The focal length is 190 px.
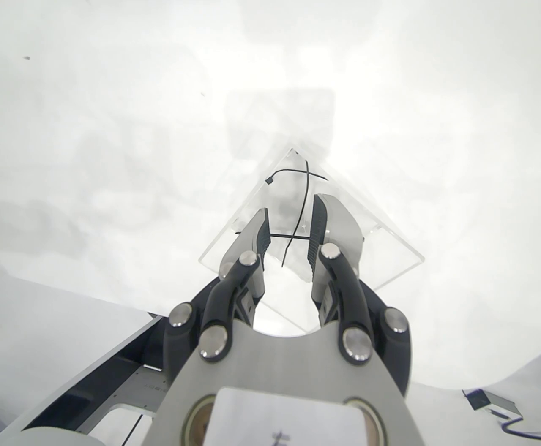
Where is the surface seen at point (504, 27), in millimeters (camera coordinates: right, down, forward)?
(103, -86, 87)

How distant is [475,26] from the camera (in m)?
0.089

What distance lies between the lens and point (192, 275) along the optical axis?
19.0 cm

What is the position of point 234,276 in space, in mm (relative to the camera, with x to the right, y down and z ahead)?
(-22, 28, 78)

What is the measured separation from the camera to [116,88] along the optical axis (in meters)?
0.123

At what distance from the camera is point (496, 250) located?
0.136 m

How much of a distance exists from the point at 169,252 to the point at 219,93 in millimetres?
148

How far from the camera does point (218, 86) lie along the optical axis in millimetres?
114

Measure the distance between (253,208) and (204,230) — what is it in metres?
0.052

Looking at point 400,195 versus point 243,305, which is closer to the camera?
point 243,305

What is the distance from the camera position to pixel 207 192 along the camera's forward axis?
0.147m

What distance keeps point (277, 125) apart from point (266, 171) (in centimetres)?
3.1

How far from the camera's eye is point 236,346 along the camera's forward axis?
0.059 metres

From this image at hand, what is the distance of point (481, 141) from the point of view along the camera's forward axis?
109 millimetres

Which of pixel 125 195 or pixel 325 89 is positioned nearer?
pixel 325 89

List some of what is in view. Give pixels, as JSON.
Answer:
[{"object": "thin black strand", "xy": [289, 237]}, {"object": "zip tie", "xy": [305, 198]}, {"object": "clear plate", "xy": [380, 240]}]

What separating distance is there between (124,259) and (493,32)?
0.314m

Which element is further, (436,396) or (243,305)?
(436,396)
